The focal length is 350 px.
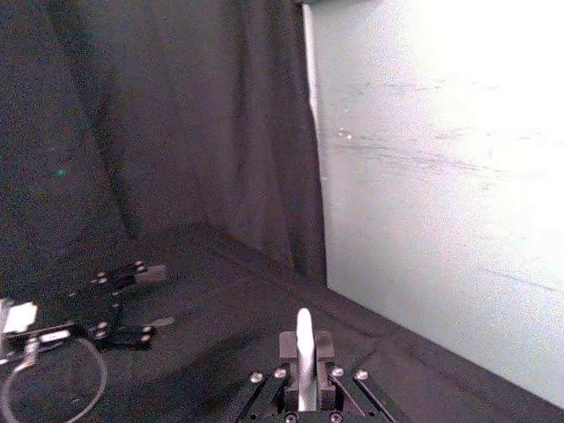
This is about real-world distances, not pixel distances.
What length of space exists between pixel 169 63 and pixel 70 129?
24.1 cm

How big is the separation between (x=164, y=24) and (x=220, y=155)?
297mm

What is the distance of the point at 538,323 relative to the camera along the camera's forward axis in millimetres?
613

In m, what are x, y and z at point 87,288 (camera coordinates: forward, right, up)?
(0.380, -0.214, -0.085)

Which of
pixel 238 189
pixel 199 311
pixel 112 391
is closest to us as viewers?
pixel 112 391

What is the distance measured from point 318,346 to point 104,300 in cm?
30.2

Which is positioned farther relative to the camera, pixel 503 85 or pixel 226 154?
pixel 226 154

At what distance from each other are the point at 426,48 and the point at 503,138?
0.207 meters

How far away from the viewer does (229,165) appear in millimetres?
855

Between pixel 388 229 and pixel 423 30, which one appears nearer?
pixel 423 30

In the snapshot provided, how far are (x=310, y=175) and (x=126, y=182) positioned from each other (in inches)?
17.00

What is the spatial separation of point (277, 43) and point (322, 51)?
10.4 centimetres

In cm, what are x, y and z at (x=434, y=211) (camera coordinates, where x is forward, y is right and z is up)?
(69.7, 30.9, 0.2)

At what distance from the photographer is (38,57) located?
613mm

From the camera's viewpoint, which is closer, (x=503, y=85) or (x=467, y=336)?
(x=503, y=85)

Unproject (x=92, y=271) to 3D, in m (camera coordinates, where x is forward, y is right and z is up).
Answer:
(0.692, -0.379, -0.120)

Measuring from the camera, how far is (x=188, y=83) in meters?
0.757

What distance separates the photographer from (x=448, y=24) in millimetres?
574

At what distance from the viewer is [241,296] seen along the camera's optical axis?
1.835ft

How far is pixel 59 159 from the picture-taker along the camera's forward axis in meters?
0.679

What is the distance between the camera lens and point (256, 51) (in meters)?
0.776

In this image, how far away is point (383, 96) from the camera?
705mm

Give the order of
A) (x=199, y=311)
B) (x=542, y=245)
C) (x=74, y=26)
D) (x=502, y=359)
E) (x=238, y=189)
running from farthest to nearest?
1. (x=238, y=189)
2. (x=502, y=359)
3. (x=74, y=26)
4. (x=542, y=245)
5. (x=199, y=311)
